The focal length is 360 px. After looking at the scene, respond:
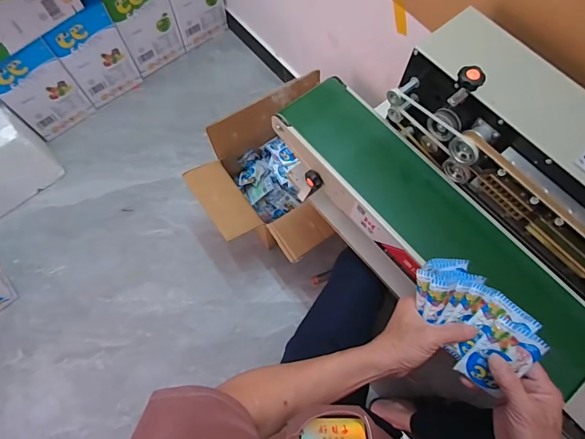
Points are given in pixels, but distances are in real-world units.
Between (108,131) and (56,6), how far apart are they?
1.439 ft

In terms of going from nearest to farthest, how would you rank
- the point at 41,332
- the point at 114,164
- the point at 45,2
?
the point at 45,2
the point at 41,332
the point at 114,164

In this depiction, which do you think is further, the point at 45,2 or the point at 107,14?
the point at 107,14

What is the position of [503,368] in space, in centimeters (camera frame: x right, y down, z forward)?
(25.4, 17.9, 43.4)

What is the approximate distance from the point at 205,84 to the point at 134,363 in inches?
41.82

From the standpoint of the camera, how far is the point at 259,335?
3.718 ft

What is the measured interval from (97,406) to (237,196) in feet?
2.424

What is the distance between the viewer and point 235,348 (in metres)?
1.124

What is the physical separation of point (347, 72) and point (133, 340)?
1.052 metres

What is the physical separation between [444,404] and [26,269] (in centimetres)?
136.8

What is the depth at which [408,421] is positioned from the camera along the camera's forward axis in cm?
93.3

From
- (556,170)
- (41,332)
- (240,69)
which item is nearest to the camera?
(556,170)

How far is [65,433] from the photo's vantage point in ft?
3.384

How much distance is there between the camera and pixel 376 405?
1034 mm

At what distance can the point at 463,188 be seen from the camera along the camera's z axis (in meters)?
0.636

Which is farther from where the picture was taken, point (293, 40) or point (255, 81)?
point (255, 81)

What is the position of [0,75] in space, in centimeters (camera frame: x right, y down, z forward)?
(-86.9, -42.8, 107.2)

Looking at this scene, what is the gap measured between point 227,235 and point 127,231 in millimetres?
512

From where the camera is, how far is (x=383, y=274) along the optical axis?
2.368 ft

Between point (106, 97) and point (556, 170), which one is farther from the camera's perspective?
point (106, 97)

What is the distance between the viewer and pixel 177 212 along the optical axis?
1261mm

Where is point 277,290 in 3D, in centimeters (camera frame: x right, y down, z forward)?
(-5.1, 23.5, 119.4)

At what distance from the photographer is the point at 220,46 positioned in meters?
1.504
